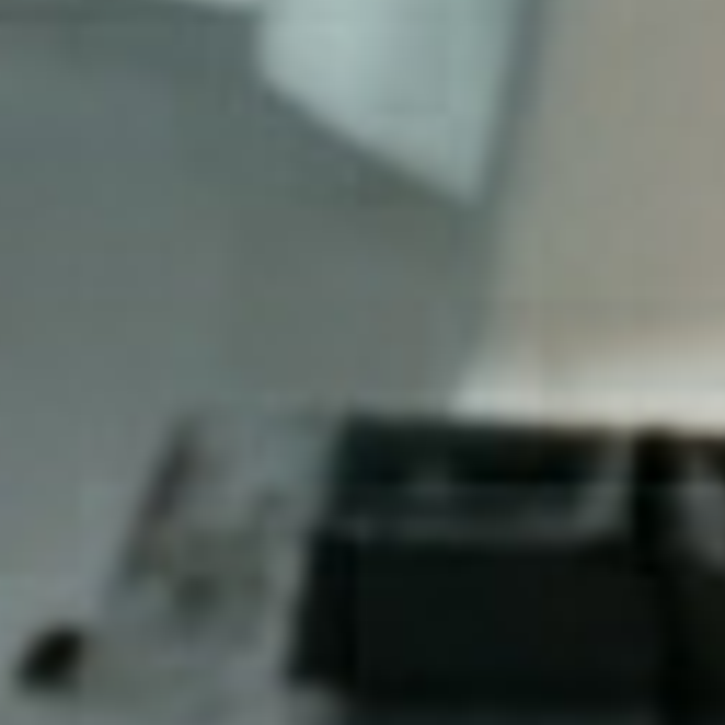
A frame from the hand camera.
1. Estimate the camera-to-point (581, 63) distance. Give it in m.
0.064m.
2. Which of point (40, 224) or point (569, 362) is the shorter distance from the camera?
Point (569, 362).
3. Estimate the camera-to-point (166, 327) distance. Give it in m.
0.104m.
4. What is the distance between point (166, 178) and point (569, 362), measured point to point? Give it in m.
0.036m.
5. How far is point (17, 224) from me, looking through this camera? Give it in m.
0.101m.
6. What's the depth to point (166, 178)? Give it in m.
0.099m.
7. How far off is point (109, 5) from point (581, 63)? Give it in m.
0.038m.
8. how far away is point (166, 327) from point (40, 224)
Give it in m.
0.009m.
